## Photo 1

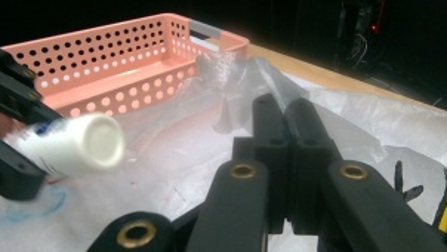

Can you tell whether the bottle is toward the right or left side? Left.
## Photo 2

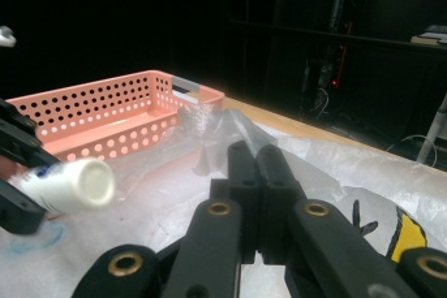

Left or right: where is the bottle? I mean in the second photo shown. Left.
